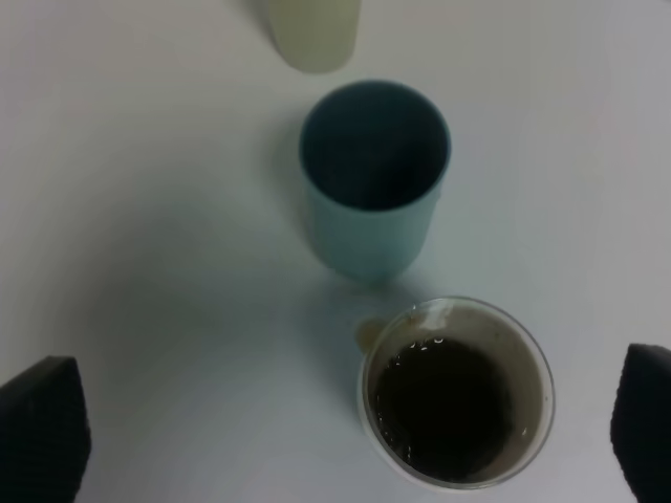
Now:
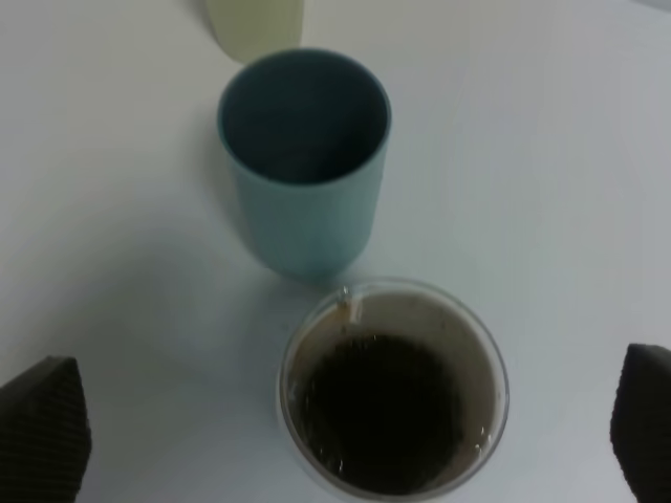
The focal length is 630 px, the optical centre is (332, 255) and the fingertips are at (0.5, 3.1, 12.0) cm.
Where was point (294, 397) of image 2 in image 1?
[370, 395]
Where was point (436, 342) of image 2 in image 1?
[489, 346]
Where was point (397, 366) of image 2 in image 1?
[453, 365]
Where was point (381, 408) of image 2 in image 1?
[439, 402]
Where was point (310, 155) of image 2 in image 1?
[372, 176]
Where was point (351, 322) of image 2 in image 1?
[415, 329]
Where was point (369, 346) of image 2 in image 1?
[429, 347]
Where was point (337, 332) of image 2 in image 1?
[402, 338]
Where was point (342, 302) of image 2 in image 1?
[410, 316]
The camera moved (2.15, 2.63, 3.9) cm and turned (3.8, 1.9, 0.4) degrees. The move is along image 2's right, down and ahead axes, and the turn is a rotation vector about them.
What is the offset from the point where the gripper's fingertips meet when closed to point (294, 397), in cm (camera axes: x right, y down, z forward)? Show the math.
Match in image 1: (370, 395)
Lens distortion: small
With the camera's turn undone = (370, 395) rotated by (-3.8, -1.9, -0.4) degrees = (351, 439)
Shift in x = 351 - 294 = 57 px
Pixels from centre = 351 - 332 = 19 px
Depth = (focal length × move right - pixels from centre × move ahead) / shift = (630 × 2.15 - 19 × 3.9) / 57 = (1354.5 - 74.1) / 57 = 1280.4 / 57 = 22.5 cm
Right of the camera = (x - centre x) × depth / focal length = (294 - 332) × 22.5 / 630 = -1.4 cm
Down from the camera = (y - centre y) × depth / focal length = (397 - 255) × 22.5 / 630 = 5.1 cm
From the fingertips = (right, down, depth) - fingertips = (-1.4, 5.1, 22.5) - (0.5, 3.1, 12.0) = (-1.9, 2.0, 10.5) cm
Between the fingers? no
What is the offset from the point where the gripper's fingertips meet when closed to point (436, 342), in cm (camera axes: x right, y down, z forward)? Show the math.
Match in image 1: (489, 346)
Lens distortion: small
With the camera's turn undone = (489, 346) rotated by (-3.8, -1.9, -0.4) degrees = (469, 387)
Shift in y = 387 - 342 = 45 px
Pixels from centre = 387 - 255 = 132 px
Depth = (focal length × move down - pixels from centre × move ahead) / shift = (630 × 2.63 - 132 × 3.9) / 45 = (1656.9 - 514.8) / 45 = 1142.1 / 45 = 25.4 cm
Right of the camera = (x - centre x) × depth / focal length = (436 - 332) × 25.4 / 630 = 4.2 cm
Down from the camera = (y - centre y) × depth / focal length = (342 - 255) × 25.4 / 630 = 3.5 cm
From the fingertips = (right, down, depth) - fingertips = (4.2, 3.5, 25.4) - (0.5, 3.1, 12.0) = (3.7, 0.4, 13.4) cm
Between the fingers? no
